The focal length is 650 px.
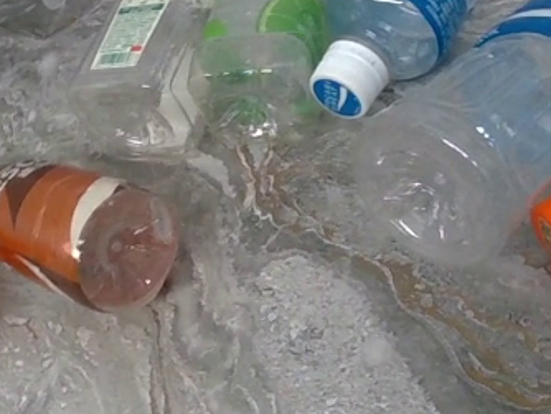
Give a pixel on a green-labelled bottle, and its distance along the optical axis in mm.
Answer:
[261,7], 301 mm

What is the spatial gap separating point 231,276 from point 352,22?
0.128 metres

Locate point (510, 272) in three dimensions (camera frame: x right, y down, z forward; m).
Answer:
(0.093, 0.026, 0.257)

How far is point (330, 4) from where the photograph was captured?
0.302m

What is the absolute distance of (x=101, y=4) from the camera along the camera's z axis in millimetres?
449

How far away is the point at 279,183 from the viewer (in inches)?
12.42

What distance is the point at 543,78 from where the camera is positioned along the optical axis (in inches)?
8.88

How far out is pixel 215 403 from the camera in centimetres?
26.3

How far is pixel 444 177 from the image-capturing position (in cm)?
21.4

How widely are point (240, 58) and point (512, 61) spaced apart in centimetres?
11.7

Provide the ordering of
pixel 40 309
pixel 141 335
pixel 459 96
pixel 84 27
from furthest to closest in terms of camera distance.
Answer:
pixel 84 27 > pixel 40 309 > pixel 141 335 > pixel 459 96

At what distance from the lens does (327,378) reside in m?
0.255

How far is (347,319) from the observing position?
266 millimetres

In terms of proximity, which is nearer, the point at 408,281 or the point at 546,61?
the point at 546,61

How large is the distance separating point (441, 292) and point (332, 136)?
0.101 meters

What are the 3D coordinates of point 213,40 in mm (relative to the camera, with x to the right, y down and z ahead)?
(-29, -77, 299)

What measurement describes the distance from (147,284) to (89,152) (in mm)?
117
